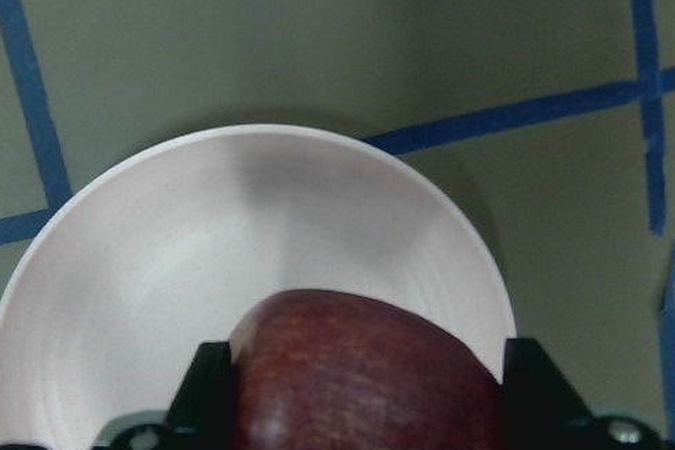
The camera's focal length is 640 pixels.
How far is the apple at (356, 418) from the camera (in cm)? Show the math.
Actual size ≈ 4.8 cm
Endpoints: (237, 418), (503, 418)
Apparent size = 503 - 237 = 266 px
Distance from the camera = focal length * actual size / apparent size = 640 * 4.8 / 266 = 11.5 cm
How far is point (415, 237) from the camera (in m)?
0.249
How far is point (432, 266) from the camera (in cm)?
25.4
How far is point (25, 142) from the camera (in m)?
0.240
